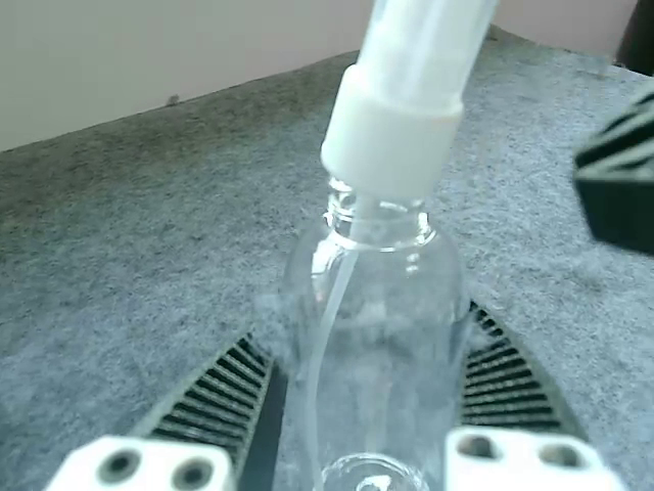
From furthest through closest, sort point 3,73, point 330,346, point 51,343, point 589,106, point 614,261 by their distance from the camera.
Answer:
point 589,106 > point 3,73 > point 614,261 > point 51,343 > point 330,346

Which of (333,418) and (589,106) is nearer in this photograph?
(333,418)

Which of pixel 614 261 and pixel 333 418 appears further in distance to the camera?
pixel 614 261

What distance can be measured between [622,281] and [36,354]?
1.117 ft

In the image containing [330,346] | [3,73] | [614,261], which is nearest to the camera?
[330,346]

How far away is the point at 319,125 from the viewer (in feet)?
1.440

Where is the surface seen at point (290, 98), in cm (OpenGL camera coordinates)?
(-3.7, 15.0, -47.8)

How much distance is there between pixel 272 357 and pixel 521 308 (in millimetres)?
211

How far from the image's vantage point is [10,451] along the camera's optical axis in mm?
204

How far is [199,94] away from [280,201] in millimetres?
208

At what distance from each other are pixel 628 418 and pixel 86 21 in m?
0.468

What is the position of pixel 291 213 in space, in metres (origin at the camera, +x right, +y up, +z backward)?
(-0.025, 0.023, -0.335)

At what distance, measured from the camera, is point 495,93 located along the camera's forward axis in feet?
1.625

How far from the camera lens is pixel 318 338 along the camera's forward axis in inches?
3.83

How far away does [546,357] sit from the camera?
24.5 cm

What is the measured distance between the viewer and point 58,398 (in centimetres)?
22.4

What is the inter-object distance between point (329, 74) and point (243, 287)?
1.102 feet

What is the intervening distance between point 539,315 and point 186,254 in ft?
0.720

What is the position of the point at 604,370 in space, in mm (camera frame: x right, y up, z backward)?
(144, -65, -239)

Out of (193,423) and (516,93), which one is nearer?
(193,423)

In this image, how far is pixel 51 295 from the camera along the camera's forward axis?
0.274 metres

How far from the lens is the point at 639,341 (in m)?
0.253

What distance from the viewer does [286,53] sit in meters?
0.522
